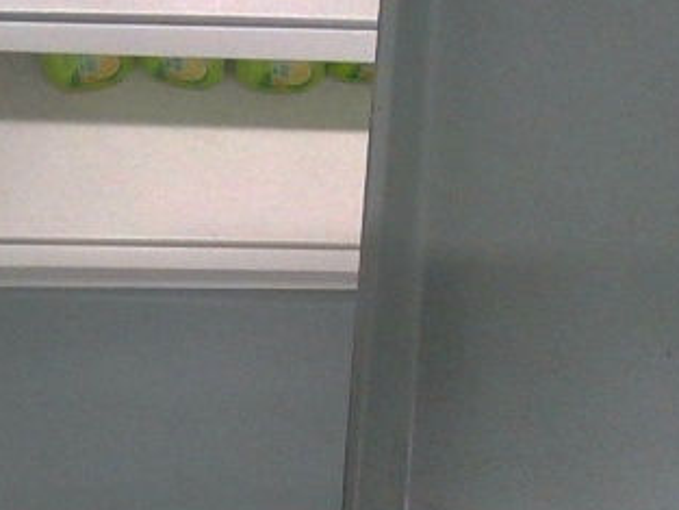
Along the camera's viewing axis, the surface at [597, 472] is 0.11 m out.
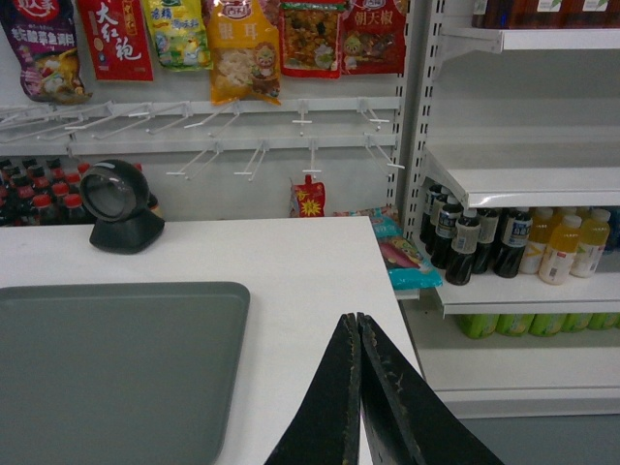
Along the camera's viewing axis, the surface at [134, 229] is 0.59 m out.
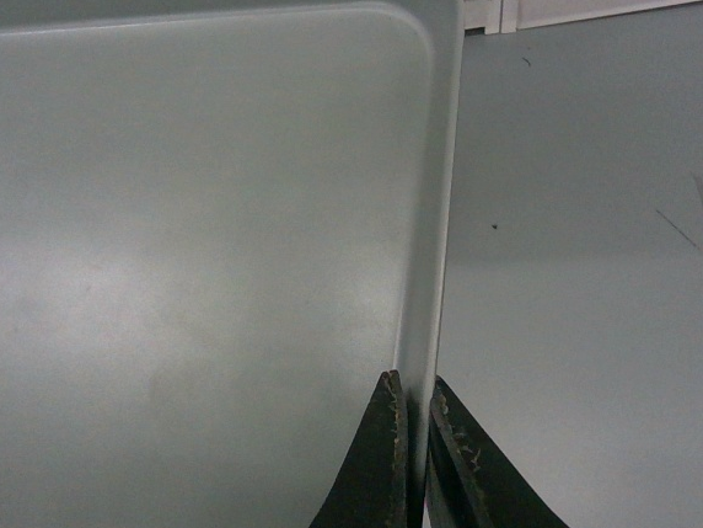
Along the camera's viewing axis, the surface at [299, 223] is 0.13 m out.
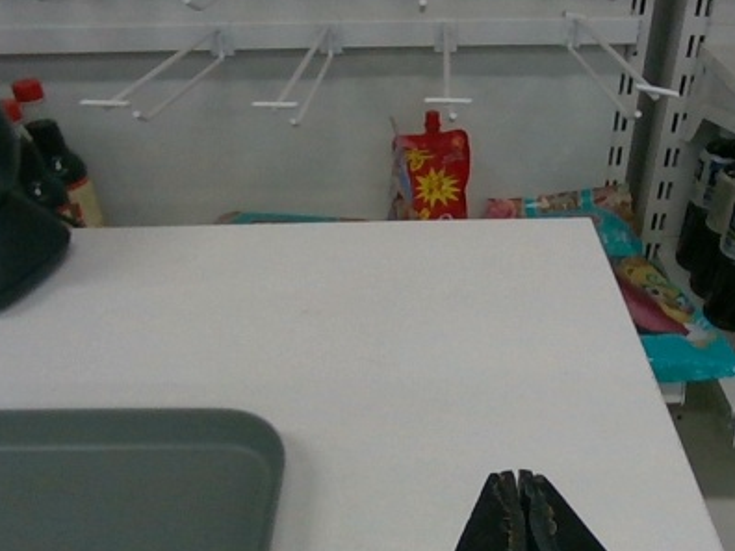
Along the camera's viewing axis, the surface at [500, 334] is 0.42 m out.
